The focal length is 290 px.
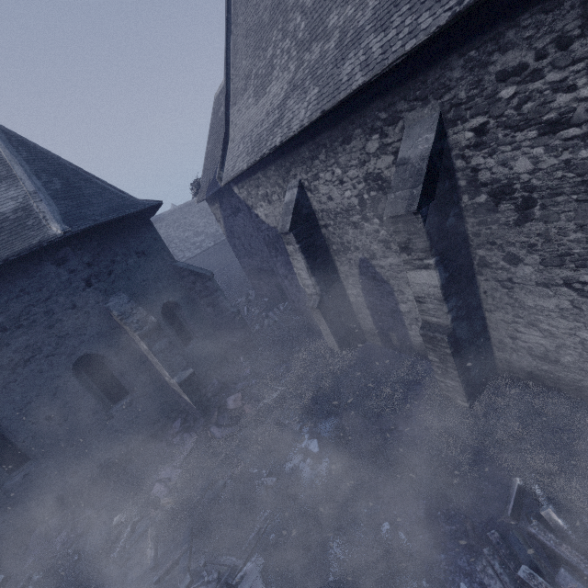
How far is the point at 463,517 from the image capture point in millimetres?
4953

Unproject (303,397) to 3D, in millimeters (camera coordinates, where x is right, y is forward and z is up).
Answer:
(285, 8695, -3057)

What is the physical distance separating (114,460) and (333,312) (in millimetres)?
8441

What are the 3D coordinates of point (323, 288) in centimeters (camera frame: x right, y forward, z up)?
(94, 928, 19)

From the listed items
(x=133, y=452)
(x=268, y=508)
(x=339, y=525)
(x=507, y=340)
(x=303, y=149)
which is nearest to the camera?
(x=339, y=525)

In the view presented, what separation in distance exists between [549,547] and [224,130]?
46.2ft

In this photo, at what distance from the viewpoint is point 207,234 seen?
37.6m

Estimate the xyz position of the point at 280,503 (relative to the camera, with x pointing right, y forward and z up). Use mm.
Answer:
(-288, 6352, -4535)

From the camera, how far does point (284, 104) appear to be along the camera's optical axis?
297 inches

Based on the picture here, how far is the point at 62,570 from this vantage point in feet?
23.4

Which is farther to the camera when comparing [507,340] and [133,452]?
[133,452]

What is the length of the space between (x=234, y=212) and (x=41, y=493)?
1269 centimetres

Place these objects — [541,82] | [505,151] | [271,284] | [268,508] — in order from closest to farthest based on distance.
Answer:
[541,82], [505,151], [268,508], [271,284]

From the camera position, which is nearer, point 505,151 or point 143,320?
point 505,151

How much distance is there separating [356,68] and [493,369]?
6.69 m

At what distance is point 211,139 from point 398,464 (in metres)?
17.2

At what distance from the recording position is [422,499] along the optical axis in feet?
17.0

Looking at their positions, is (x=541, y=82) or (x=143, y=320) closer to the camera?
(x=541, y=82)

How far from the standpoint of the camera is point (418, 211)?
15.5 feet

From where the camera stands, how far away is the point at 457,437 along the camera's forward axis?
615 cm

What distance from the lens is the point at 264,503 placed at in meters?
6.36

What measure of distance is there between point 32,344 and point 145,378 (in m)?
3.11

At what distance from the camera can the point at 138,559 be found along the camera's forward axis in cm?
676
